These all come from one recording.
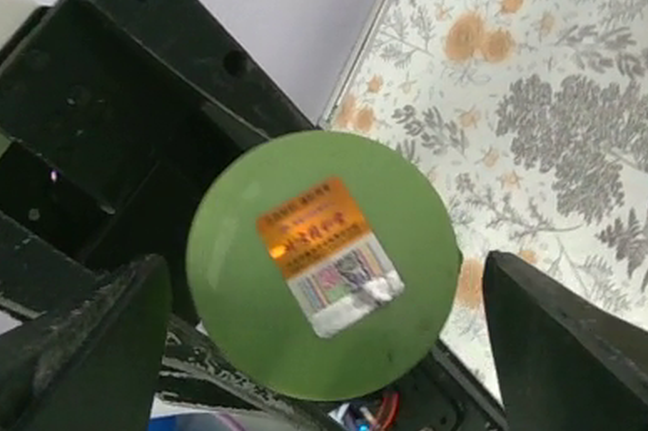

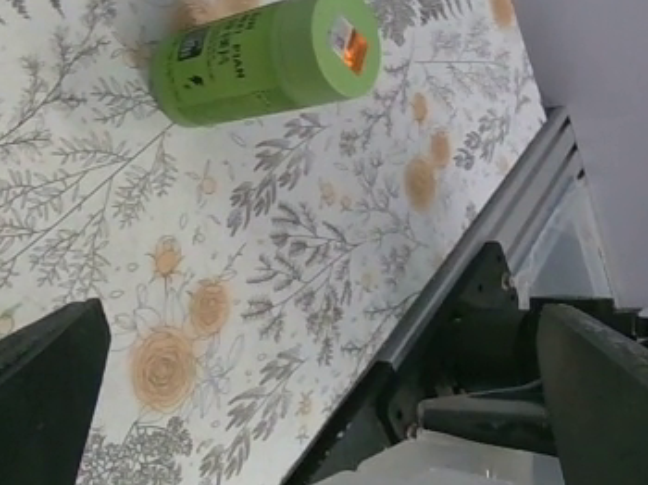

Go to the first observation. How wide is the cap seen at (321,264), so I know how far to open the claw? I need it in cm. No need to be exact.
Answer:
Looks like 5 centimeters.
